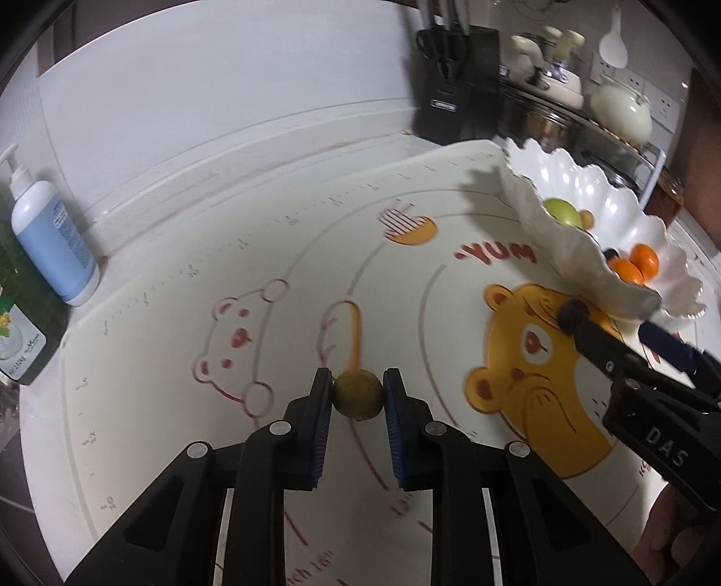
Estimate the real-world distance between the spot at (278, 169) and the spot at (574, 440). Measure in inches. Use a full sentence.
The spot at (574, 440) lies at a distance from the spot at (278, 169) of about 15.7 inches.
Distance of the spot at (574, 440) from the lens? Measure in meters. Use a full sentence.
From where the picture was taken, the spot at (574, 440) is about 0.118 meters away.
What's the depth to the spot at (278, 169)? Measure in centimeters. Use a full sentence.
The distance between the lens and the spot at (278, 169) is 31.1 centimeters.
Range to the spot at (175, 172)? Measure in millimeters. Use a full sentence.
Looking through the camera, the spot at (175, 172) is about 237 millimeters away.
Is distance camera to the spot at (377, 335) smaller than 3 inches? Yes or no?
no
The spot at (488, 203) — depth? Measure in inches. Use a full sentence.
The depth of the spot at (488, 203) is 10.7 inches.
